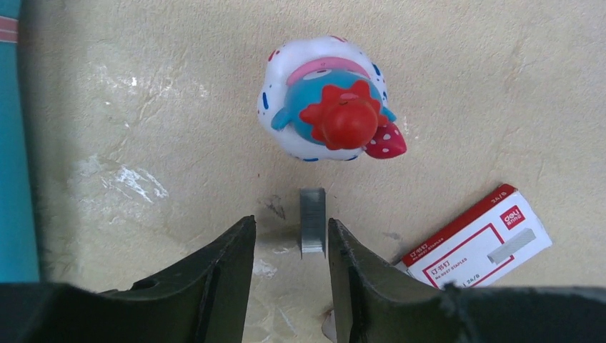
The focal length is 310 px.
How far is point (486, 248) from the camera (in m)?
0.158
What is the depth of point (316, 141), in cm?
8.7
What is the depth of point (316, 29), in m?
0.138
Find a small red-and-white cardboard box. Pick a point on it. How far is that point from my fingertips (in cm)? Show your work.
Where the fingertips would meet: at (291, 224), depth ≈ 14.8 cm
Small red-and-white cardboard box: at (493, 239), depth ≈ 15.7 cm
Forward = object depth - fingertip depth = 15.7 - 14.8 = 0.9 cm
Right of the fingertips ≈ 10.4 cm
Down from the fingertips ≈ 0.9 cm
Straight-line distance = sqrt(forward^2 + right^2 + down^2) = sqrt(0.9^2 + 10.4^2 + 0.9^2) = 10.5 cm
